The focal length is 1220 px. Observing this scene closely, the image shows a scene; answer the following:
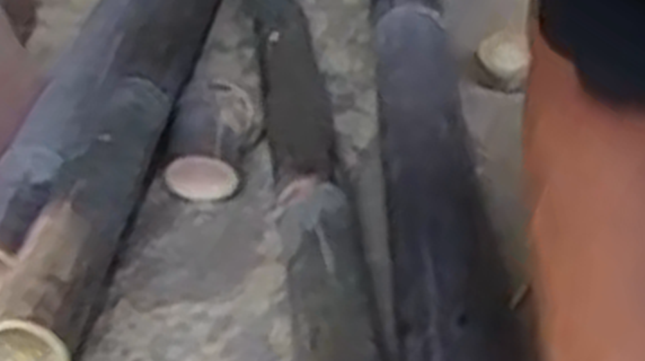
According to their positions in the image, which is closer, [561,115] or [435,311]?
[561,115]

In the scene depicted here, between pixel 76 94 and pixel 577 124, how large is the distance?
64.6 centimetres

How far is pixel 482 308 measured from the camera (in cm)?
74.6

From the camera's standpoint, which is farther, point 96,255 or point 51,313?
point 96,255

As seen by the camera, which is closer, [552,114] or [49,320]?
[552,114]

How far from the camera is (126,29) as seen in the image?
111.9 cm

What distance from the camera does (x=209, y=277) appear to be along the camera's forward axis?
2.873 ft

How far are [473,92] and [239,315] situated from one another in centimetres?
33.4

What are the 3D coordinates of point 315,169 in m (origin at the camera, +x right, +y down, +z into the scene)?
(-0.006, -0.008, 0.884)

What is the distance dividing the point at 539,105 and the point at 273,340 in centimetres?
38.4

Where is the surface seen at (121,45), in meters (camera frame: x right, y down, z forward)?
(-0.183, -0.123, 1.096)

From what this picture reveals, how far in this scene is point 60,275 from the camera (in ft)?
2.29

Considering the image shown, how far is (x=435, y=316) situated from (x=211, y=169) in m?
0.30

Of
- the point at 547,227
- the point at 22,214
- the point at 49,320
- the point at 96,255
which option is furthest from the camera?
the point at 22,214

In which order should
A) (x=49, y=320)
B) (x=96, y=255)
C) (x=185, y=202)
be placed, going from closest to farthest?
(x=49, y=320)
(x=96, y=255)
(x=185, y=202)

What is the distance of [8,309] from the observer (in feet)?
2.20

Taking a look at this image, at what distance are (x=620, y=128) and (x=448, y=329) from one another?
11.00 inches

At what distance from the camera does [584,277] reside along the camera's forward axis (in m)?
0.44

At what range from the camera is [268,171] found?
3.221 feet

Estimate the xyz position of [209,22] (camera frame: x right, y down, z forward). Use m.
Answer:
(-0.113, -0.157, 1.205)

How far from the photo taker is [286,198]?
875 mm

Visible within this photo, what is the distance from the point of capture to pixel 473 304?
0.74 m

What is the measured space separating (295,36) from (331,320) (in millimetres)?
420
